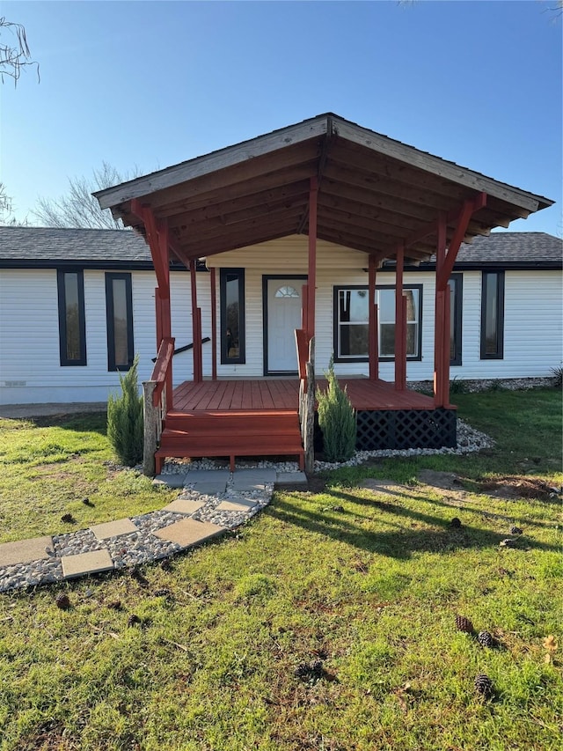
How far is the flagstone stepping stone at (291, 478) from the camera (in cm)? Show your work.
Endpoints: (276, 480), (306, 477)
Actual size ≈ 29.9 cm
Size in the image = √((306 - 276)² + (480 - 477)²) = 30 px
Focal length ≈ 450 px
Depth = focal length · actual size / size in the image = 450 · 29.9 / 30 = 448.5 cm
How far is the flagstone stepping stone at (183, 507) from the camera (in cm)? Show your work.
Endpoints: (162, 509), (204, 502)
Actual size ≈ 34.7 cm
Size in the image = √((204 - 162)² + (509 - 502)²) = 43 px
Depth = focal length · actual size / size in the image = 450 · 34.7 / 43 = 363.1 cm
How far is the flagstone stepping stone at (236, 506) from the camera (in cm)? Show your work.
Endpoints: (217, 505), (255, 505)
Actual size ≈ 30.8 cm
Size in the image = 255 - 217 = 38 px
Depth = focal length · actual size / size in the image = 450 · 30.8 / 38 = 364.7 cm
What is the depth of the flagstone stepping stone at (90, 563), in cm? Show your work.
Endpoints: (61, 568), (111, 558)
Actual size ≈ 30.9 cm
Size in the image = √((111 - 61)² + (568 - 558)²) = 51 px
Depth = focal length · actual size / size in the image = 450 · 30.9 / 51 = 272.6 cm
